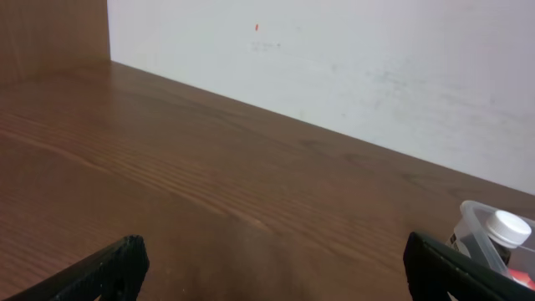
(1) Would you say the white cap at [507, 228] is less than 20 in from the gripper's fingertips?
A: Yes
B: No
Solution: A: Yes
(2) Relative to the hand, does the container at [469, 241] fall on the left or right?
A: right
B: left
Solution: A: right
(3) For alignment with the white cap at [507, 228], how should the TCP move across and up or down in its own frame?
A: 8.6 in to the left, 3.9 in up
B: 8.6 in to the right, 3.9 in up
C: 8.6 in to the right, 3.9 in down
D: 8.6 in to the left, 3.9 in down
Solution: C: 8.6 in to the right, 3.9 in down
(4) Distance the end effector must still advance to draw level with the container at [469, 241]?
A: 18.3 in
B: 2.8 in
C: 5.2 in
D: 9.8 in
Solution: C: 5.2 in
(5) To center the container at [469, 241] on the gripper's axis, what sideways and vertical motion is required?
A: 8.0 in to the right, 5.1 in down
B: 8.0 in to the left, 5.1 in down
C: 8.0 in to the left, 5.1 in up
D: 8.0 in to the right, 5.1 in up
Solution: A: 8.0 in to the right, 5.1 in down
